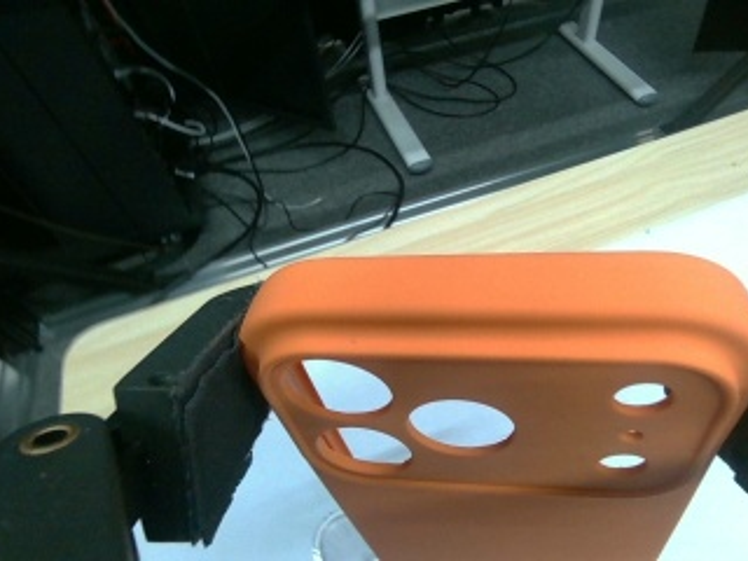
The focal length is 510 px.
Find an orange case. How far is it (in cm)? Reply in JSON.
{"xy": [524, 333], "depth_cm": 6.6}
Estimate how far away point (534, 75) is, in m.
1.655
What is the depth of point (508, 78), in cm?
165.8
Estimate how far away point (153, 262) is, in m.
1.261
